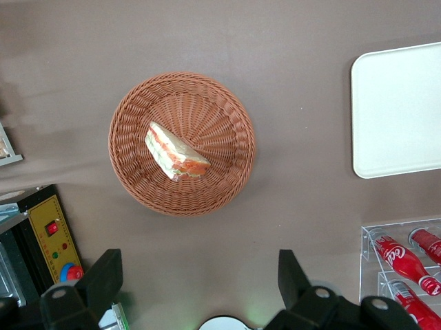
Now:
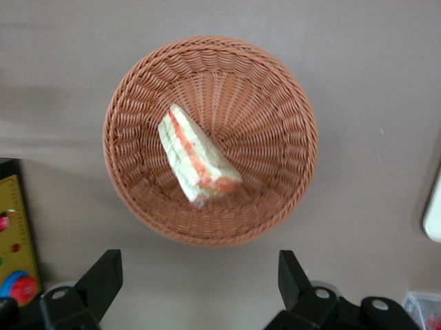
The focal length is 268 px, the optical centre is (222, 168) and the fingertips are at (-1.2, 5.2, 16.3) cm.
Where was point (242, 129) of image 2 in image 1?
[202, 128]
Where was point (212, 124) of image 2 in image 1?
[180, 129]
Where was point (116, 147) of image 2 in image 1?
[119, 159]
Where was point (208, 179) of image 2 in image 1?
[178, 162]
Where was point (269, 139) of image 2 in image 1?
[222, 131]
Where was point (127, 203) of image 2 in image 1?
[134, 196]
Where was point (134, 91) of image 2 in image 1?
[123, 118]
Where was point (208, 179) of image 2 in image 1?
[179, 162]
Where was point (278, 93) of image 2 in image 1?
[219, 99]
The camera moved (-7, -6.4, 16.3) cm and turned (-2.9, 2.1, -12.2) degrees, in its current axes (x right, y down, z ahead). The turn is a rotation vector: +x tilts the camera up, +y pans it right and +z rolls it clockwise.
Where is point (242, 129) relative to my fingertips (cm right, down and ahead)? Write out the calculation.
Match in image 1: (202, 128)
Lens distortion: small
Without the rotation = (202, 128) rotated by (2.9, -2.1, 12.2) degrees = (202, 110)
Disparity in x = 202 − 242 = -40 px
Pixels from centre = 202 − 222 = -20 px
Depth = (focal length × move right − pixels from centre × move ahead) ÷ disparity = (268 × (-7) − (-20) × 16.3) ÷ (-40) = (-1876 − (-326)) ÷ (-40) = -1550 ÷ (-40) = 38.8 cm
Right of the camera = (x − centre x) × depth ÷ focal length = (242 − 222) × 38.8 ÷ 268 = 2.9 cm
Down from the camera = (y − centre y) × depth ÷ focal length = (129 − 168) × 38.8 ÷ 268 = -5.6 cm
From the fingertips = (right, down, depth) − fingertips = (2.9, -5.6, 38.8) − (-1.2, 5.2, 16.3) = (4.1, -10.8, 22.5) cm
Between the fingers? no
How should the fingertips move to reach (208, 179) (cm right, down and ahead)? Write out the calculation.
Match in image 1: (178, 162)
Lens distortion: small
Without the rotation = (178, 162) rotated by (2.9, -2.1, 12.2) degrees = (171, 138)
Disparity in y = 138 − 179 = -41 px
Pixels from centre = 138 − 168 = -30 px
Depth = (focal length × move down − pixels from centre × move ahead) ÷ disparity = (268 × (-6.4) − (-30) × 16.3) ÷ (-41) = (-1715.2 − (-489)) ÷ (-41) = -1226.2 ÷ (-41) = 29.9 cm
Right of the camera = (x − centre x) × depth ÷ focal length = (208 − 222) × 29.9 ÷ 268 = -1.6 cm
Down from the camera = (y − centre y) × depth ÷ focal length = (179 − 168) × 29.9 ÷ 268 = 1.2 cm
From the fingertips = (right, down, depth) − fingertips = (-1.6, 1.2, 29.9) − (-1.2, 5.2, 16.3) = (-0.4, -4.0, 13.6) cm
Between the fingers? no
